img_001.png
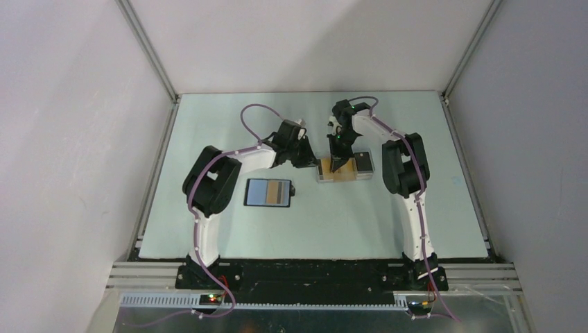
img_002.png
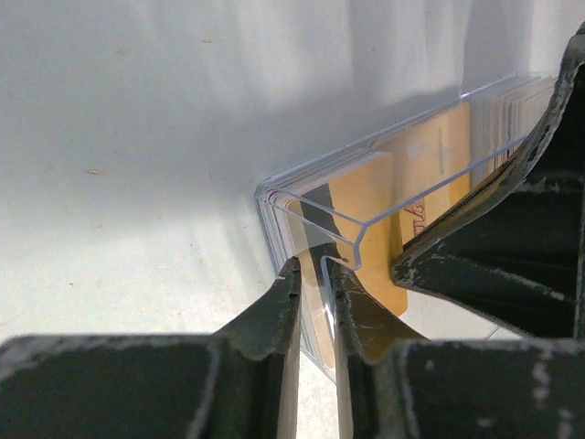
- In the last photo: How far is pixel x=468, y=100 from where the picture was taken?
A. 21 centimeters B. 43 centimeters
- A. 21 centimeters
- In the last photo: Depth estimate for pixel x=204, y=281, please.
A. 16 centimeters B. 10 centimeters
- A. 16 centimeters
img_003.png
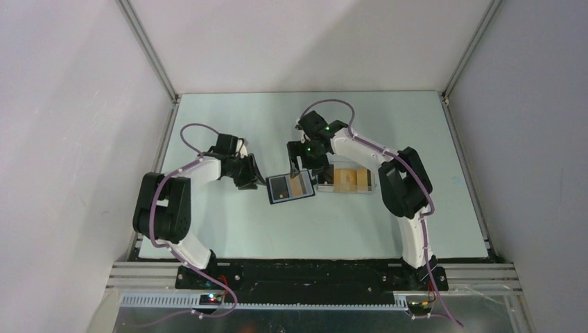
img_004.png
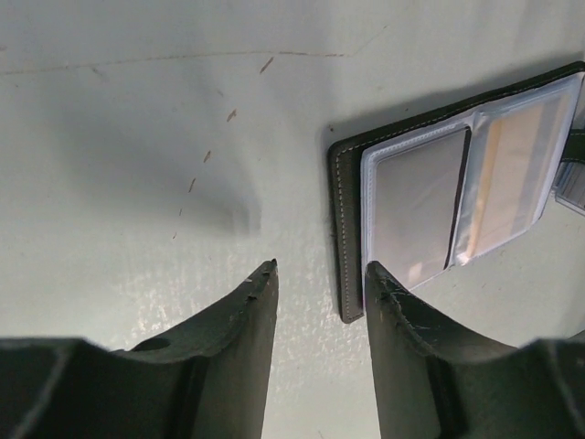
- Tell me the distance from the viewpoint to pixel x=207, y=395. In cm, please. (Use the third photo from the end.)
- 3 centimeters
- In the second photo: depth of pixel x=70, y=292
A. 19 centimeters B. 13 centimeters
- B. 13 centimeters
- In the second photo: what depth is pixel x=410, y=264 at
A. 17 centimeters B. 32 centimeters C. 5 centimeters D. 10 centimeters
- A. 17 centimeters
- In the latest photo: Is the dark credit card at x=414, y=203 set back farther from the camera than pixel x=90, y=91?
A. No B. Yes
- B. Yes
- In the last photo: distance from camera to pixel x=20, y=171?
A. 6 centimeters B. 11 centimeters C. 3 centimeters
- B. 11 centimeters
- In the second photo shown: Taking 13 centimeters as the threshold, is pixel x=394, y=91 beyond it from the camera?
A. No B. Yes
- B. Yes
